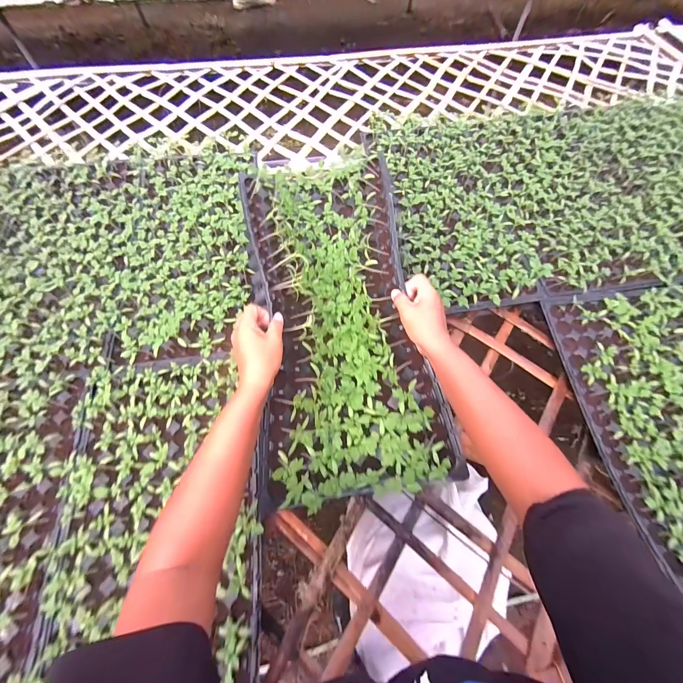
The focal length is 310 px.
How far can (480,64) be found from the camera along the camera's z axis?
1.125 metres

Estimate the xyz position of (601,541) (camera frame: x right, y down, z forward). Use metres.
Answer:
(0.199, 0.153, 0.233)

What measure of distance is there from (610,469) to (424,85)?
127.2 cm

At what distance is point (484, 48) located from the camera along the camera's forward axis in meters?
1.193

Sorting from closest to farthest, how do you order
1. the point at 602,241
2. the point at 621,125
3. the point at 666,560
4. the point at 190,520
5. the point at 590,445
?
the point at 190,520, the point at 666,560, the point at 590,445, the point at 602,241, the point at 621,125

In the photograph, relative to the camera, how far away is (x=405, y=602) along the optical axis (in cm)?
72.5

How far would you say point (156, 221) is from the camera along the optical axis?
67.1 centimetres

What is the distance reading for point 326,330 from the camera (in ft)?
1.552

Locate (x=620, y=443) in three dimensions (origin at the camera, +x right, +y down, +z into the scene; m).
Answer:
(0.487, 0.178, 0.533)

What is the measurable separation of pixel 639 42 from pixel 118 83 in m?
1.926

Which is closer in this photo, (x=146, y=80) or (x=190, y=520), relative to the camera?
(x=190, y=520)

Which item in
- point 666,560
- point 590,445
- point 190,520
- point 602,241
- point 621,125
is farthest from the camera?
point 621,125

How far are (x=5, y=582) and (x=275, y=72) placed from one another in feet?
4.884

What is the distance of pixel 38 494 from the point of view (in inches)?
18.98

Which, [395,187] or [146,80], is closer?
[395,187]

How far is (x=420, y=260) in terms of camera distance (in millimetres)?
631

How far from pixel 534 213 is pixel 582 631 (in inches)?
29.40

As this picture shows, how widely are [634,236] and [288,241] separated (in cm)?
73.7

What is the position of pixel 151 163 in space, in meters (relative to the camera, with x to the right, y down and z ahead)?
(-0.455, -0.427, 0.733)

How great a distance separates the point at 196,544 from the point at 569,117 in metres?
1.200

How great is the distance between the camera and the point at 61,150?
2.886 feet

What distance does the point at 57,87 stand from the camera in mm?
1055

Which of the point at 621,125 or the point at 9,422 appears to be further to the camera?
the point at 621,125
